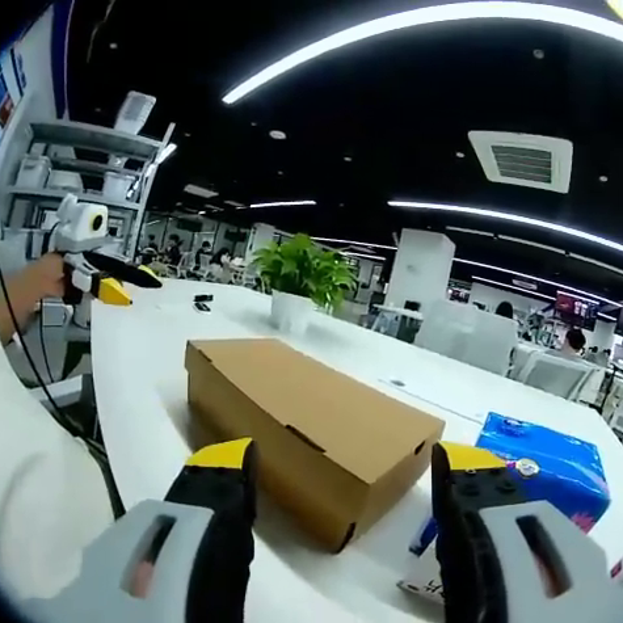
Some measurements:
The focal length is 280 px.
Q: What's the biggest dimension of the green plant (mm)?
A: 375 millimetres
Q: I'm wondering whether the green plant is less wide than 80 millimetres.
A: no
